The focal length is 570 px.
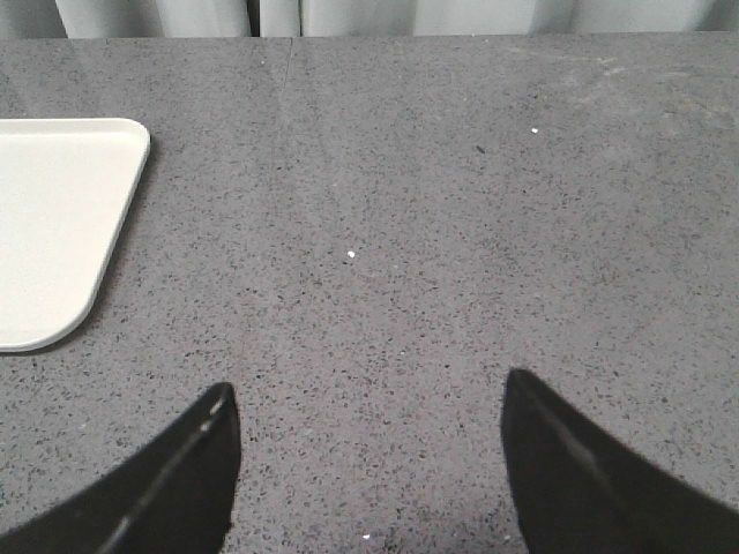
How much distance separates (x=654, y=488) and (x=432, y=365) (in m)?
0.258

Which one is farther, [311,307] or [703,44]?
[703,44]

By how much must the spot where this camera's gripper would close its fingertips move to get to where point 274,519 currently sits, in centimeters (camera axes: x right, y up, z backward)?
(-4.7, -9.0, -15.7)

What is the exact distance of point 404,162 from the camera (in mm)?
453

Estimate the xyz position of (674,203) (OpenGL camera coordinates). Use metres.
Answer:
(0.226, 0.044, -0.419)

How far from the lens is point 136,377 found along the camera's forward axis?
12.75 inches

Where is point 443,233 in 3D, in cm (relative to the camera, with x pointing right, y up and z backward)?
(5.5, 2.1, -40.0)

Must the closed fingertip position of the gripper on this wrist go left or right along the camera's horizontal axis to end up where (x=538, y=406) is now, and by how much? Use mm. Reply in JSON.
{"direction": "right", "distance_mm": 26}

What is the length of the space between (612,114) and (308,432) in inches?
14.89

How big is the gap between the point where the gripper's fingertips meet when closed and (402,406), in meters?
0.201

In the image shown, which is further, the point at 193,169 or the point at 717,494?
the point at 193,169

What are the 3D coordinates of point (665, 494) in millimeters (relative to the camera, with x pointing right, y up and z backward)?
(37, -29, -71)

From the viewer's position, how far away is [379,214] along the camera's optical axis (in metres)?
0.413

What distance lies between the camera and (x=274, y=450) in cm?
29.5

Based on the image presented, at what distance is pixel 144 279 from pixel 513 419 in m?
0.317

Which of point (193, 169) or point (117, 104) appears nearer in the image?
point (193, 169)

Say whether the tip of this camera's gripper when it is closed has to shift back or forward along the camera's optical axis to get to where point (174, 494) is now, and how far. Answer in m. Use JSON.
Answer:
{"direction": "back", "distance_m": 0.037}

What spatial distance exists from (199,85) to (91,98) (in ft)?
0.308

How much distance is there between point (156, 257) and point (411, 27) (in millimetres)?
384

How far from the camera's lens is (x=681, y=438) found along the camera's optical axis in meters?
0.299

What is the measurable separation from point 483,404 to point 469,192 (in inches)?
6.94

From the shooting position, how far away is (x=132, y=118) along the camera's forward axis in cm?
49.3

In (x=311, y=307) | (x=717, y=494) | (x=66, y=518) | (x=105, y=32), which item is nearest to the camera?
(x=66, y=518)

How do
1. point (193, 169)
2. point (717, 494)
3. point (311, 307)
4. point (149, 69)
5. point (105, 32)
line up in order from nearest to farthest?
point (717, 494) → point (311, 307) → point (193, 169) → point (149, 69) → point (105, 32)

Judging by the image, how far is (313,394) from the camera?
1.040ft

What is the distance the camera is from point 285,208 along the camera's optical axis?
417 millimetres

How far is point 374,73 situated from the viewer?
54.1 centimetres
